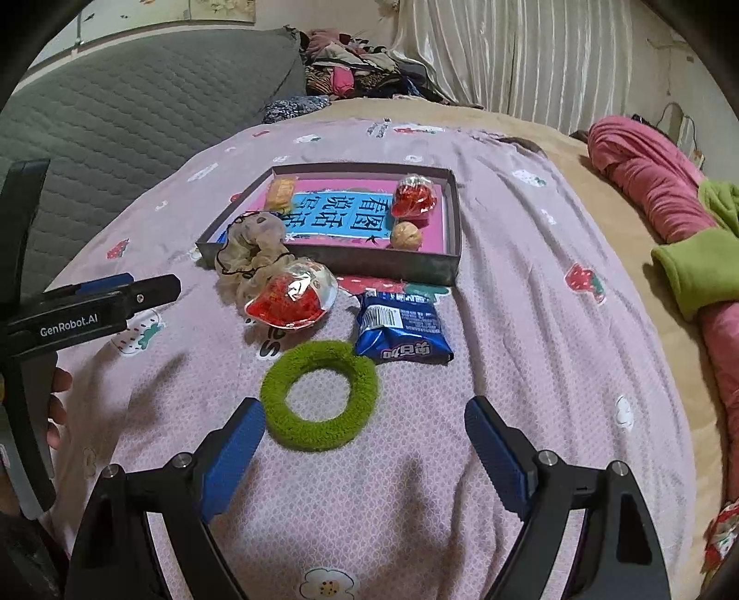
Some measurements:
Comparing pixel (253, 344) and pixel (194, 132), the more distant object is pixel (194, 132).
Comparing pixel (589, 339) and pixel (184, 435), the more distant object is pixel (589, 339).
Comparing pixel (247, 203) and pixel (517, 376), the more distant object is pixel (247, 203).
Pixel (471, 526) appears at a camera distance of thirteen centimetres.
